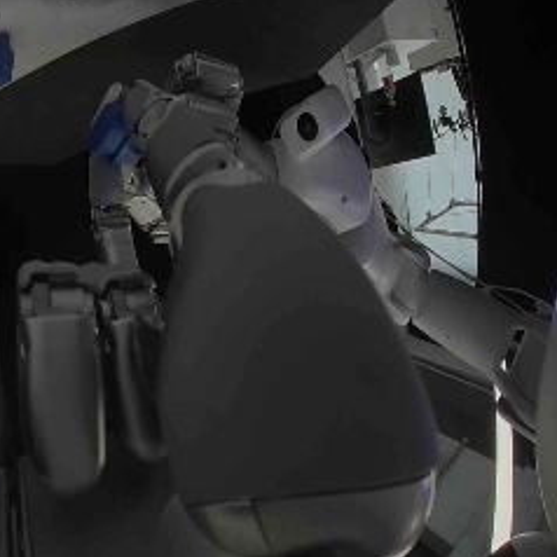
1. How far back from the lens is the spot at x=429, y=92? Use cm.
I'd say 268.3 centimetres.
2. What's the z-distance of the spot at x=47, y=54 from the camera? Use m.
That's 0.167 metres.
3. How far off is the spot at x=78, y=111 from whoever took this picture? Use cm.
Estimated at 31.9 centimetres.
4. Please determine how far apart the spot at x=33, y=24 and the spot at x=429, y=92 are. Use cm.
326.8 centimetres or so.
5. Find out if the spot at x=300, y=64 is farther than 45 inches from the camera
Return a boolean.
False
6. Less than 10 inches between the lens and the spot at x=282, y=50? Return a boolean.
False
